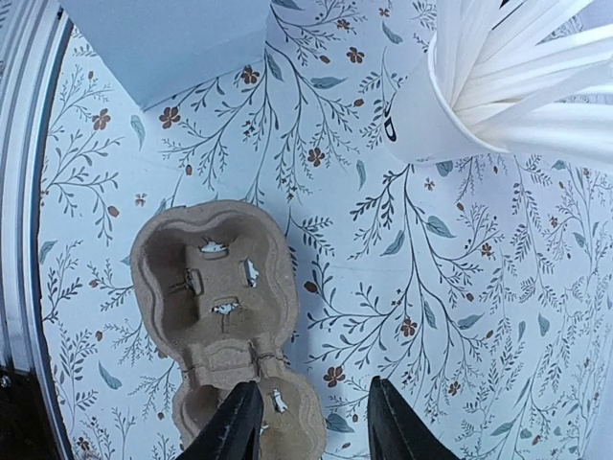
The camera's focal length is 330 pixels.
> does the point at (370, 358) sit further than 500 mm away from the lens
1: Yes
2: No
2
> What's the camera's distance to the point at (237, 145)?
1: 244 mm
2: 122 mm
1
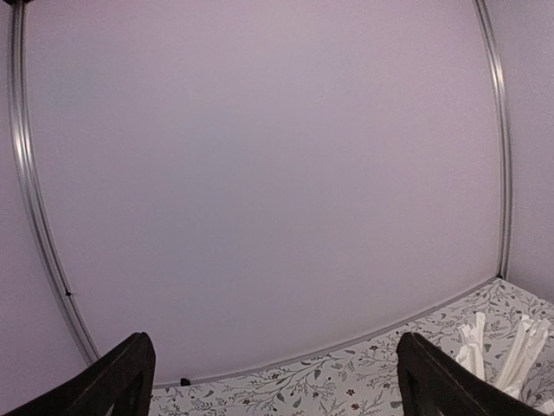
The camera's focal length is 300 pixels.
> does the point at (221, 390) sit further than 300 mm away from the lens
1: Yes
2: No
1
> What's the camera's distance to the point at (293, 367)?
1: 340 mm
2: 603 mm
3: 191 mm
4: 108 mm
2
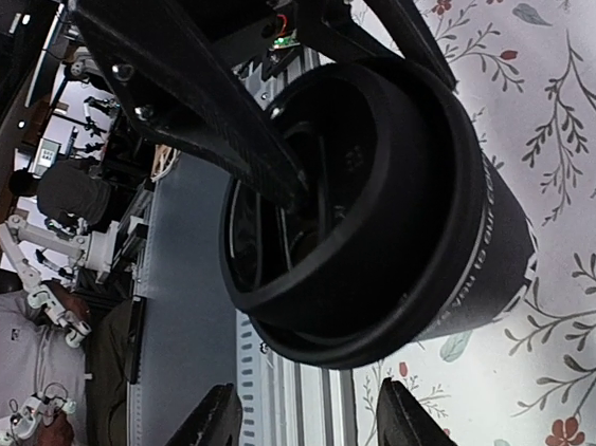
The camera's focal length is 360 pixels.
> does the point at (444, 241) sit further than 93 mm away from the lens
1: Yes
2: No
2
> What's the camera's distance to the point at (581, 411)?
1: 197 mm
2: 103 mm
2
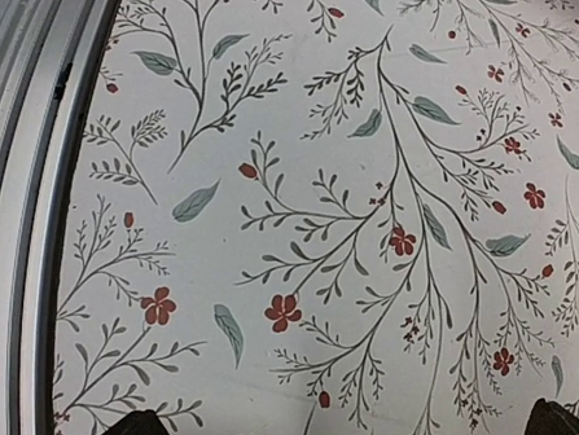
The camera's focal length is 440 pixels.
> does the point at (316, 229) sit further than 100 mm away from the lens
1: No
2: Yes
2
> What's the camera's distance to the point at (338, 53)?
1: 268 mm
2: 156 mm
1
